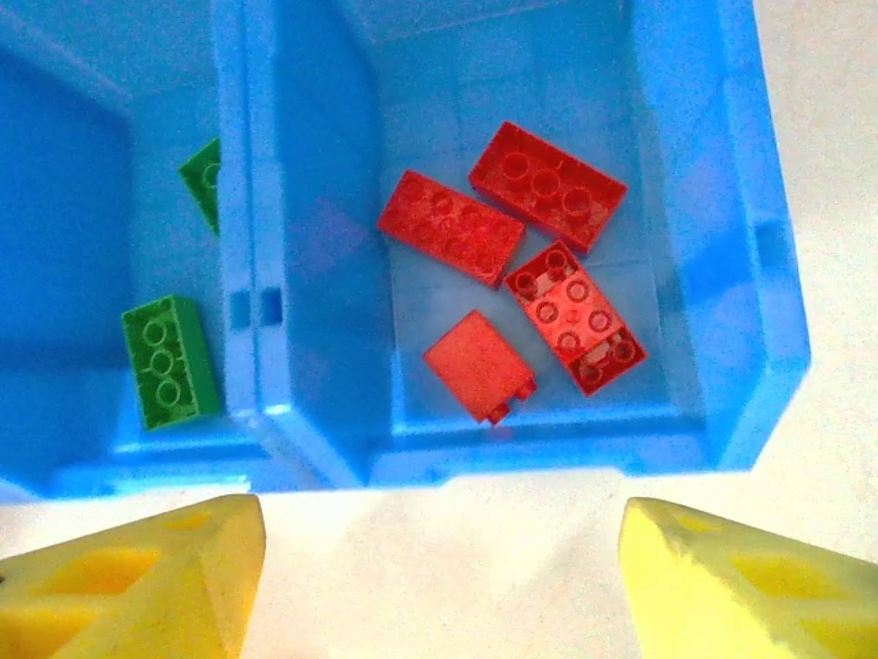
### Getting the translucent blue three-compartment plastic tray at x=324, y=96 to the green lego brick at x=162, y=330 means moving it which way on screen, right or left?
Left

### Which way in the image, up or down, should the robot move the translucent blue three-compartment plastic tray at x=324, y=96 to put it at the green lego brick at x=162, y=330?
Down

